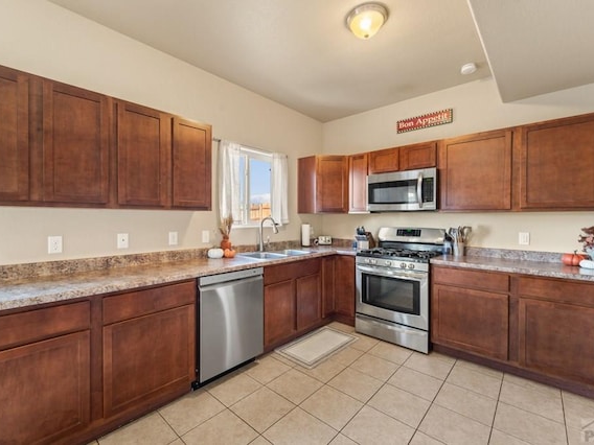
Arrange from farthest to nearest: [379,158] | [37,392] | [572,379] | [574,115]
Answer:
1. [379,158]
2. [574,115]
3. [572,379]
4. [37,392]

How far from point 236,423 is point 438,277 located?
7.27 feet

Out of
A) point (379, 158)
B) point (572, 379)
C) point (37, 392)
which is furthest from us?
point (379, 158)

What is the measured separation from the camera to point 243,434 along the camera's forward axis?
5.88ft

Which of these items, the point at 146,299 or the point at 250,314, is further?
the point at 250,314

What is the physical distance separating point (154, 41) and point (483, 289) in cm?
369

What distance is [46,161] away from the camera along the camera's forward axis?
1.71m

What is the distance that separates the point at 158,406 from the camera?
1999 mm

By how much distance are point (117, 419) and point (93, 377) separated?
0.35 metres

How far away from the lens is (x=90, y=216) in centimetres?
217

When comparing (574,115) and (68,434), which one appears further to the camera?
(574,115)

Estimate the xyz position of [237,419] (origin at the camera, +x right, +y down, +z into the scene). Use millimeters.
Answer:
(-402, 1339, 1920)

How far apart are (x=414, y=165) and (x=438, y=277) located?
1296mm

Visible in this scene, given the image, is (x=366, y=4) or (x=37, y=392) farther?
(x=366, y=4)

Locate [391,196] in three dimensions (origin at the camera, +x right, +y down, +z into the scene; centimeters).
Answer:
(115, -31, 350)

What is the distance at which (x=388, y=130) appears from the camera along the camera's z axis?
13.0ft

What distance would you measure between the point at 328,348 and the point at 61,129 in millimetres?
2922

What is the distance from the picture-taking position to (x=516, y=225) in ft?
9.87

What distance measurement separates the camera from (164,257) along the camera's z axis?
8.51ft

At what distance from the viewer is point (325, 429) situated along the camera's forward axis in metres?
1.85

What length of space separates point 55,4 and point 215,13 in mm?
1149

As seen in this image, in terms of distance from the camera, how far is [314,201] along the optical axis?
4003 mm

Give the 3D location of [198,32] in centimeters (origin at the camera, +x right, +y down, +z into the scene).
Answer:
(-83, -159, 236)
